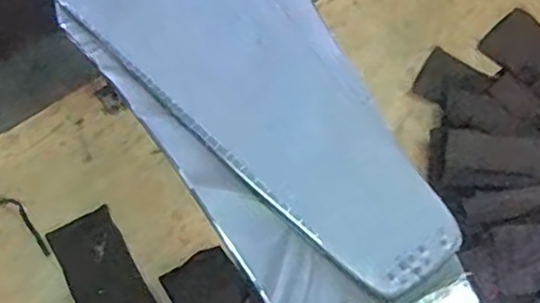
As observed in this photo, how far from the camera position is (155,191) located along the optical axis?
1.521 meters

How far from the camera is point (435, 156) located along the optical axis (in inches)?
65.60

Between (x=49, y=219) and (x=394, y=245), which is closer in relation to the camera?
(x=394, y=245)

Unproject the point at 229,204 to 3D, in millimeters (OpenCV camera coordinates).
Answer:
(-42, 53, 671)

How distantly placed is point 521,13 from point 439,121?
404 millimetres

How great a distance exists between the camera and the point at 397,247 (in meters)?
0.660

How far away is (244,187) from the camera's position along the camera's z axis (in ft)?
2.207

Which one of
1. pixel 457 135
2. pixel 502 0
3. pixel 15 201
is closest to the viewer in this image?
pixel 15 201

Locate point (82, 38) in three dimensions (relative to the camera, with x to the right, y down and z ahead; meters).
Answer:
(-0.204, -0.124, 0.698)

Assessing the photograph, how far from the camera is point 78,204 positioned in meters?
1.483

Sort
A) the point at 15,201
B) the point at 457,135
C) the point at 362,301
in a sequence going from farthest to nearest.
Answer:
the point at 457,135 → the point at 15,201 → the point at 362,301

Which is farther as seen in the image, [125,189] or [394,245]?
[125,189]

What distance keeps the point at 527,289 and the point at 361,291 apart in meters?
0.955

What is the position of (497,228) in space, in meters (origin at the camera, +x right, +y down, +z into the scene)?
(0.493, 0.170, 1.557)

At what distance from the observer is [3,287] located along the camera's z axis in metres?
1.405

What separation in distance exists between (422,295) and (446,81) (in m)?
1.186

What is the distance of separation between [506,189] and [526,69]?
1.181 feet

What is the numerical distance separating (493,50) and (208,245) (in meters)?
0.901

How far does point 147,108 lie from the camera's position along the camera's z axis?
69.2cm

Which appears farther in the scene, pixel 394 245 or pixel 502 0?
pixel 502 0

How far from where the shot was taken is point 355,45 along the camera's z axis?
1.783m

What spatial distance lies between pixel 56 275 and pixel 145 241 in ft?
0.700

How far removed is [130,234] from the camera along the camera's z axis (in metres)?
1.488
